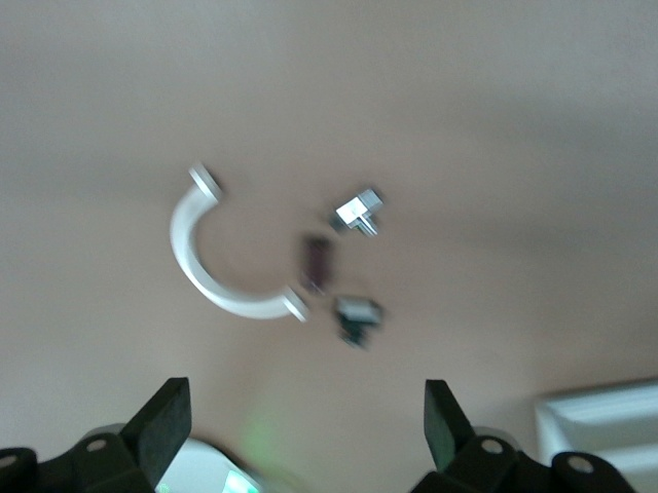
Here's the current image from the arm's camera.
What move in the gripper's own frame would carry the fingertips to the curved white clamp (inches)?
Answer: 5.0 inches to the left, 3.9 inches up and 10.7 inches forward to get there.
